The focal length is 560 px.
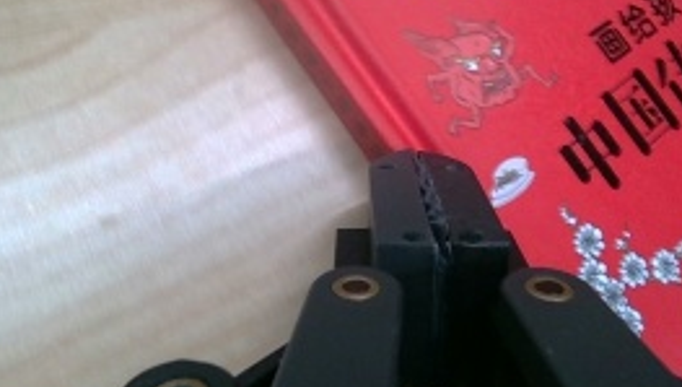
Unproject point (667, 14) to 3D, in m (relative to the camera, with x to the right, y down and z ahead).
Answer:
(0.084, -0.046, 0.140)

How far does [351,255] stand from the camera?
0.282ft

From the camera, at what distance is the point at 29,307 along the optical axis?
93mm

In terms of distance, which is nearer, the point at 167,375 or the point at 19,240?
the point at 167,375

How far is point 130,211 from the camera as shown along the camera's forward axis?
0.101 meters

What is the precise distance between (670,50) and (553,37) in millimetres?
43

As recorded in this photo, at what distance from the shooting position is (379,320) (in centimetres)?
6.5

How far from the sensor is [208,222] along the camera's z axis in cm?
10.5

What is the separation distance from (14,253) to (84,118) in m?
0.026

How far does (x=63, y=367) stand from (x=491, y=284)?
0.069 meters

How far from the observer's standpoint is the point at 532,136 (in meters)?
0.105

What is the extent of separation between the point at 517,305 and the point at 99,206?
0.237 ft

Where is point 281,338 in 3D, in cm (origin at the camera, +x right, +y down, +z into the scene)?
(-1.1, 2.6, 10.3)

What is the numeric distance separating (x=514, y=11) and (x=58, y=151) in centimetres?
9.2

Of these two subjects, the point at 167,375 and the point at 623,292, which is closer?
the point at 167,375

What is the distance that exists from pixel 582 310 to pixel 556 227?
37 millimetres

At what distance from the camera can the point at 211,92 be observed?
11.2 centimetres

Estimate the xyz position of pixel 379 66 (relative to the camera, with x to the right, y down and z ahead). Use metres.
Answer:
(0.007, -0.023, 0.101)

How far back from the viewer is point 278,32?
11.9 cm

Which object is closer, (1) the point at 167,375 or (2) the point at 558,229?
(1) the point at 167,375

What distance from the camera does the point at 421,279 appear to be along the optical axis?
76 mm
